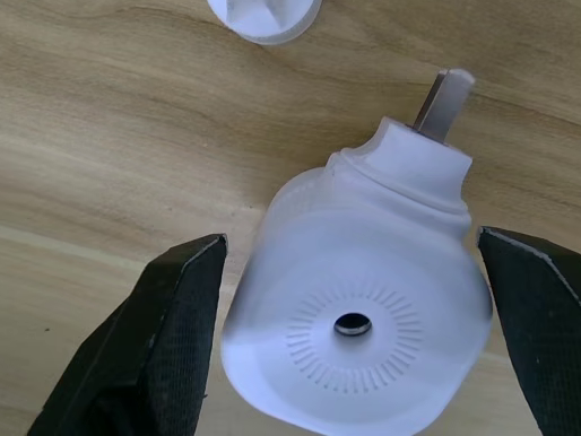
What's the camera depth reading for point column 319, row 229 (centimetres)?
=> 8.6
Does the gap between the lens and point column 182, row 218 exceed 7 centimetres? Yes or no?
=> yes
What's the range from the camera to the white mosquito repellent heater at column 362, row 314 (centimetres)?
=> 9.1
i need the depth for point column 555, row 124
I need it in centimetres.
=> 11.1
